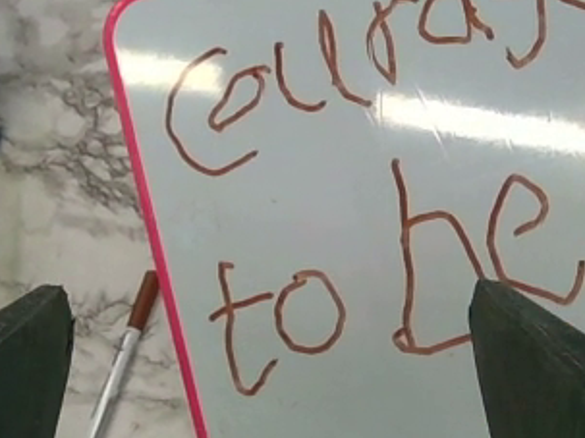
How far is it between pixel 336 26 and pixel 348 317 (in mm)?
142

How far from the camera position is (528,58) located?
34.9 centimetres

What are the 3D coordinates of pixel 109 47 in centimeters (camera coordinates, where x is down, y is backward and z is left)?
(-8.9, -39.3, 9.5)

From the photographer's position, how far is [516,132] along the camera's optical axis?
1.152 ft

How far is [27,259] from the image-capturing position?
575 millimetres

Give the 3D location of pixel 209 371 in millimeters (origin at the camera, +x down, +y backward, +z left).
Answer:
(77, -386, 42)

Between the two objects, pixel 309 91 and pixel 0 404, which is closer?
pixel 0 404

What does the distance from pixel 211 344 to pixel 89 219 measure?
22.9cm

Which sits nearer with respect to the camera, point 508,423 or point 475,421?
point 508,423

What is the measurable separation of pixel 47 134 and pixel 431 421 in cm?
42.2

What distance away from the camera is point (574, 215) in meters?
0.347

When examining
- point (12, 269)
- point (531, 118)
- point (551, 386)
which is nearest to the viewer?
point (551, 386)

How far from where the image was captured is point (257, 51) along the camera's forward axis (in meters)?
0.377

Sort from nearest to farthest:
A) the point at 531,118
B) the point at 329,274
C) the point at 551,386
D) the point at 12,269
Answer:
the point at 551,386, the point at 531,118, the point at 329,274, the point at 12,269

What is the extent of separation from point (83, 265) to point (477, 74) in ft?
1.078

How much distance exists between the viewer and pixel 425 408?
0.364 meters

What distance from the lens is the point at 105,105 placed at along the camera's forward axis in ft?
2.074

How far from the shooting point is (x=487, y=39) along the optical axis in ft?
1.158

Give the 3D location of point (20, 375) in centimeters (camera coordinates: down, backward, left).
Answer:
(2.5, -12.1, 4.3)

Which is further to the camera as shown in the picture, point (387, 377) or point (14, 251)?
point (14, 251)

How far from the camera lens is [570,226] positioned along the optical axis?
1.139ft

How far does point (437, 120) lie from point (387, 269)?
7.5 centimetres

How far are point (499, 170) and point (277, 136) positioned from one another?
0.108 meters
